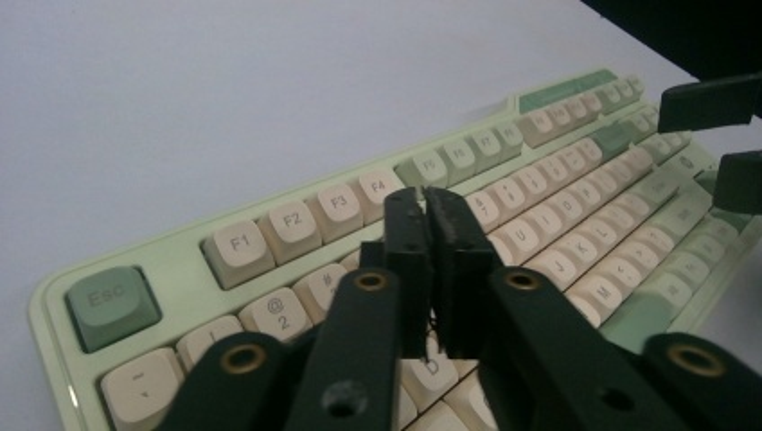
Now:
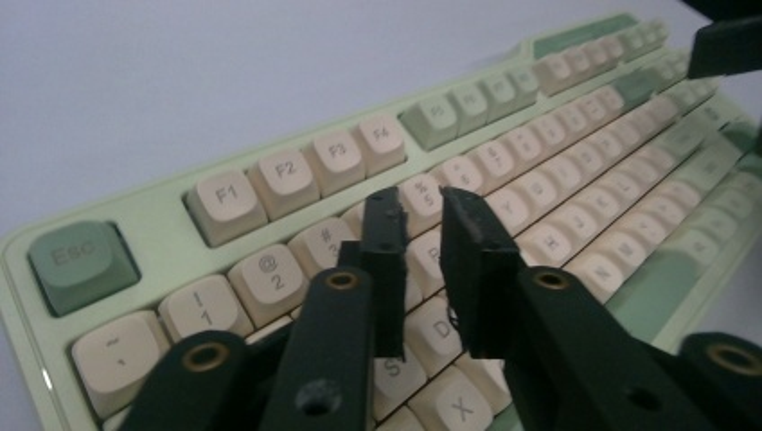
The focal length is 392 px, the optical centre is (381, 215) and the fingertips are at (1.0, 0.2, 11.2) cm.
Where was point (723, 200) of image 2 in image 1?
[696, 244]
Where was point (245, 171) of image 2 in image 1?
[255, 221]
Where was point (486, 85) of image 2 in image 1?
[474, 139]
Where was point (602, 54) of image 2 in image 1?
[582, 109]
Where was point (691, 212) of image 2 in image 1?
[665, 257]
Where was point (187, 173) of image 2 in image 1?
[203, 222]
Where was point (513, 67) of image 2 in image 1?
[499, 122]
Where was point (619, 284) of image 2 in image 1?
[597, 325]
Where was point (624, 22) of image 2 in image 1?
[602, 78]
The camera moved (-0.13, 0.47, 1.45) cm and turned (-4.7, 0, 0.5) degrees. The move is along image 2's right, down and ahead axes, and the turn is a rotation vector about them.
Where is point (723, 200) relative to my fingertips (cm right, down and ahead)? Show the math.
In image 1: (696, 244)
Lens distortion: small
With the camera's turn undone = (696, 244) rotated by (4.7, 0, -0.5) degrees = (695, 209)
Shift in x = 695 - 723 = -28 px
Pixels from centre = 695 - 381 = 314 px
Depth = (focal length * move right - pixels from centre * move ahead) / shift = (392 * (-0.13) - 314 * 1.45) / (-28) = (-50.96 - 455.3) / (-28) = -506.26 / (-28) = 18.1 cm
Right of the camera ≈ 16.0 cm
Down from the camera ≈ -0.7 cm
Offset = (right, down, depth) - fingertips = (16.0, -0.7, 18.1) - (1.0, 0.2, 11.2) = (15.0, -0.9, 6.9) cm
Between the fingers? no
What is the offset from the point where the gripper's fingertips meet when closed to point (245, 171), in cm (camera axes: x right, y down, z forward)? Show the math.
In image 1: (255, 221)
Lens distortion: small
With the camera's turn undone = (255, 221) rotated by (4.7, 0, -0.5) degrees = (255, 190)
Shift in y = 190 - 171 = 19 px
Pixels from centre = 190 - 215 = -25 px
Depth = (focal length * move down - pixels from centre * move ahead) / shift = (392 * 0.47 - (-25) * 1.45) / 19 = (184.24 - (-36.25)) / 19 = 220.49 / 19 = 11.6 cm
Right of the camera = (x - centre x) * depth / focal length = (245 - 381) * 11.6 / 392 = -4.0 cm
Down from the camera = (y - centre y) * depth / focal length = (171 - 215) * 11.6 / 392 = -1.3 cm
Offset = (right, down, depth) - fingertips = (-4.0, -1.3, 11.6) - (1.0, 0.2, 11.2) = (-5.0, -1.5, 0.4) cm
Between the fingers? no
